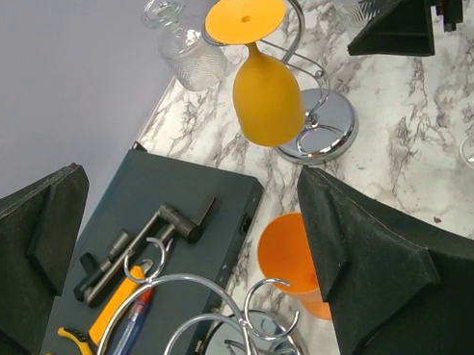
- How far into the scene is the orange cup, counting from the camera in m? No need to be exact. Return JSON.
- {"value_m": 0.43}
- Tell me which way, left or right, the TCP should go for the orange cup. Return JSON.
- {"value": "right"}
